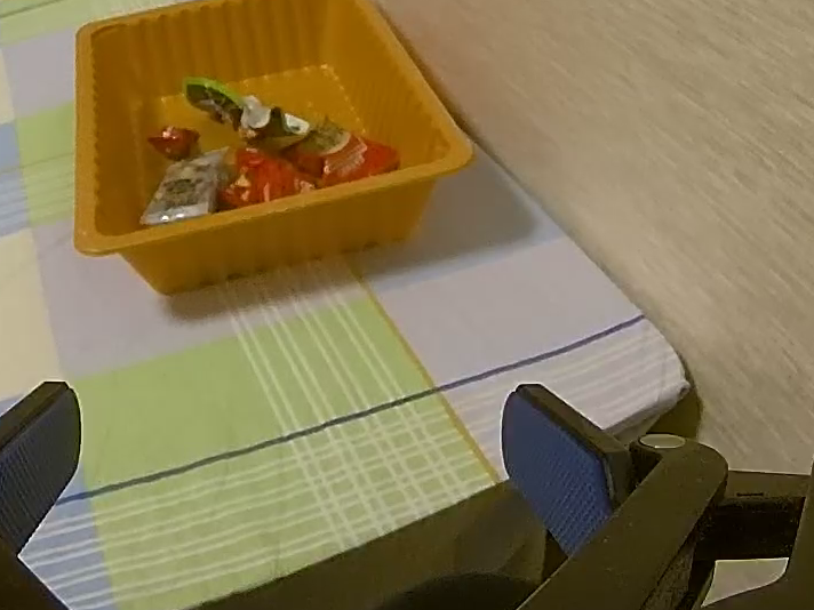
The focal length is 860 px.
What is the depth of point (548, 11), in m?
0.439
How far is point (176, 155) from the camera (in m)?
0.580
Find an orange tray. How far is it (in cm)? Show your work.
Pixel: (111, 134)
Opposite edges: (76, 172), (437, 93)
Span in the image = √((437 − 76)² + (172 − 93)²) = 370 px
True span ≈ 21.3 cm
Distance from the camera = focal length × true span ÷ span in the image = 860 × 21.3 ÷ 370 = 49.5 cm
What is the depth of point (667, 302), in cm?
40.6
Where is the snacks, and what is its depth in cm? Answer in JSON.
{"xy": [260, 155], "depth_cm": 54.0}
